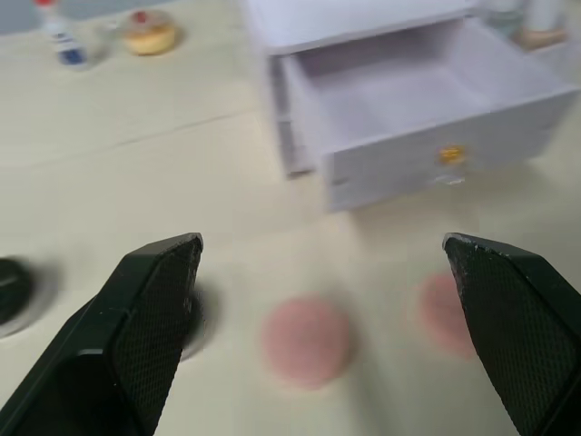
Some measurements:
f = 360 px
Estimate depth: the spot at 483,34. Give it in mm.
Approx. 245 mm.
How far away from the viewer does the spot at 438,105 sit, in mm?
Approx. 260 mm.
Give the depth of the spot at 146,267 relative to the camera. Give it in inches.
Approx. 2.8 in.
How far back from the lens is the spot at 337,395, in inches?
Approx. 8.3 in.
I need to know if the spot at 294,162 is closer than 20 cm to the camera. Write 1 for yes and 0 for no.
0
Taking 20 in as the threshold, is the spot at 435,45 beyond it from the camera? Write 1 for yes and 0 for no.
0
